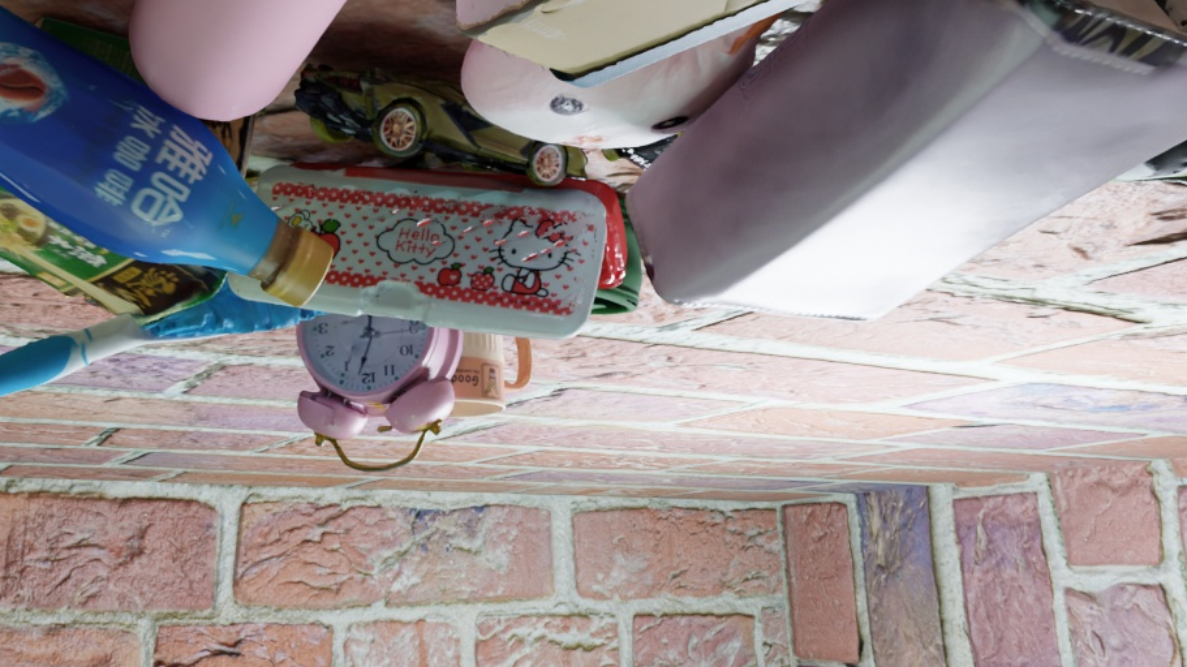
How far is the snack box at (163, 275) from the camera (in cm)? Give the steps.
Edges: (80, 260), (261, 175)
True size ≈ 12.1 cm
Apparent size = √((261 - 80)² + (260 - 175)²) = 200 px
Focal length ≈ 1200 px
Depth = focal length × true size / apparent size = 1200 × 12.1 / 200 = 72.6 cm
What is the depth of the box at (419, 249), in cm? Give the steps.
Edges: (258, 197), (626, 224)
True size ≈ 19.9 cm
Apparent size = √((626 - 258)² + (224 - 197)²) = 369 px
Depth = focal length × true size / apparent size = 1200 × 19.9 / 369 = 64.7 cm
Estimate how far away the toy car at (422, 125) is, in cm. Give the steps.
Edges: (294, 103), (583, 153)
True size ≈ 14.0 cm
Apparent size = √((583 - 294)² + (153 - 103)²) = 293 px
Depth = focal length × true size / apparent size = 1200 × 14.0 / 293 = 57.3 cm
